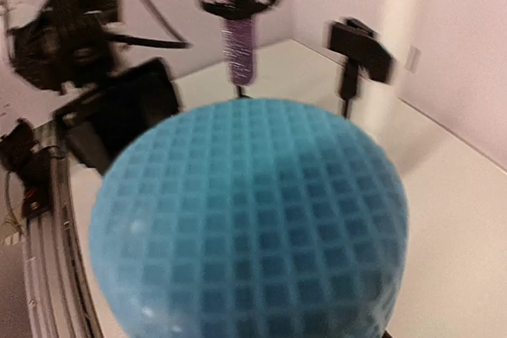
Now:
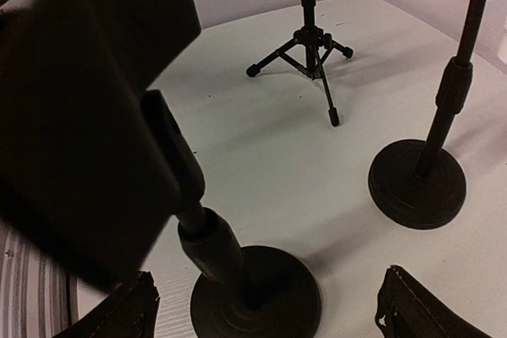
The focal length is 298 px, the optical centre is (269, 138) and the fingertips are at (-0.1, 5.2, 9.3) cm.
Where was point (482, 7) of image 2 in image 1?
[351, 106]
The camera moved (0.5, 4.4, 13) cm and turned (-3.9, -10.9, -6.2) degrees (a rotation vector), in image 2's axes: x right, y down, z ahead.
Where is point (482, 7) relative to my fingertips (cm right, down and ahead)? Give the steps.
Match in image 1: (351, 106)
Lens distortion: too large to triangulate
Estimated depth ≈ 14.7 cm
Right of the camera ≈ 13.9 cm
Down from the camera ≈ -8.5 cm
Offset = (right, down, depth) − fingertips = (13.9, -8.5, 14.7) − (-0.1, 5.2, 9.3) = (14.0, -13.7, 5.4) cm
Between the fingers? no
